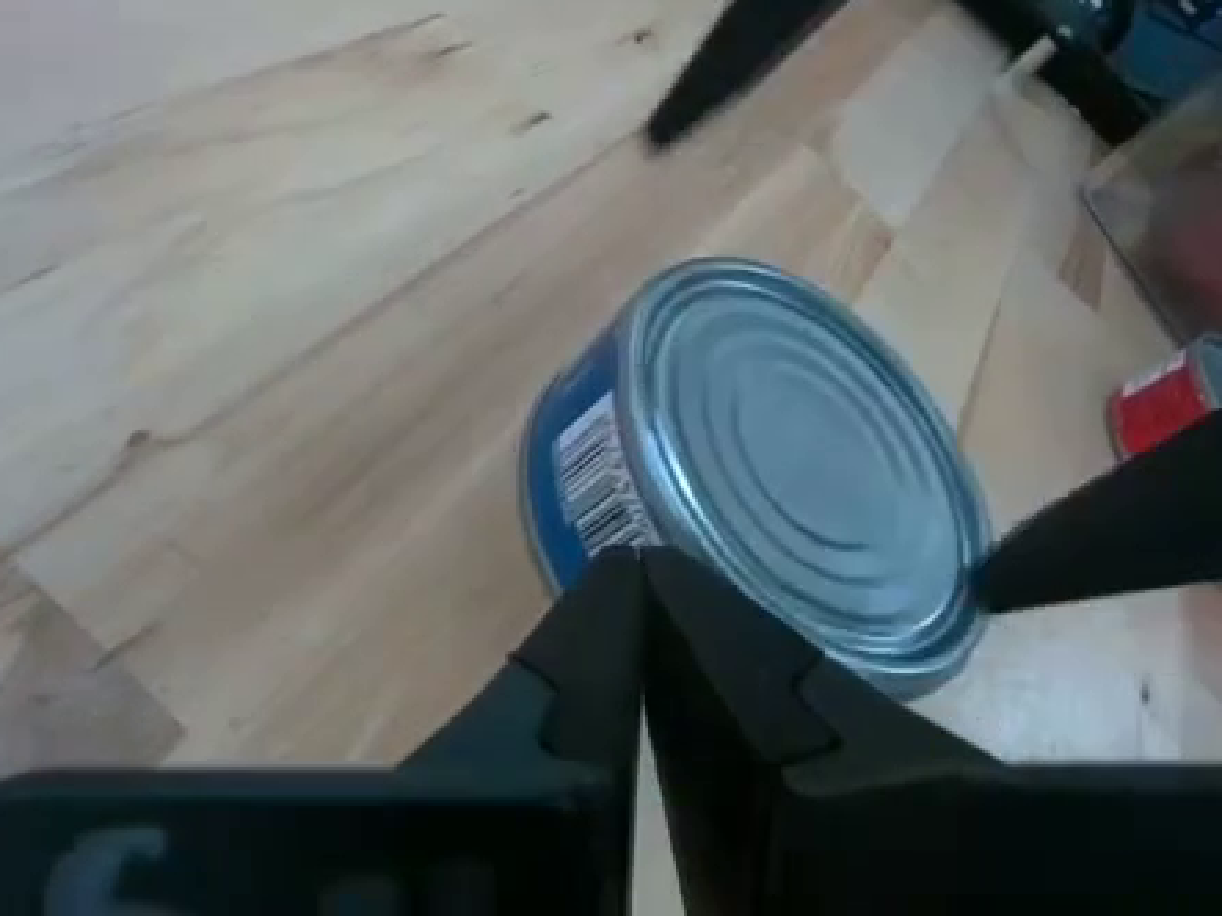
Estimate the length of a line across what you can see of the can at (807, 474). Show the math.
Physical span ≈ 8.4 cm
Endpoints: (544, 392), (989, 531)
Span in pixels = √((989 - 544)² + (531 - 392)²) = 466 px
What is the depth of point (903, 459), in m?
0.162
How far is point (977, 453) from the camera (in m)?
0.253
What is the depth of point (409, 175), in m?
0.189
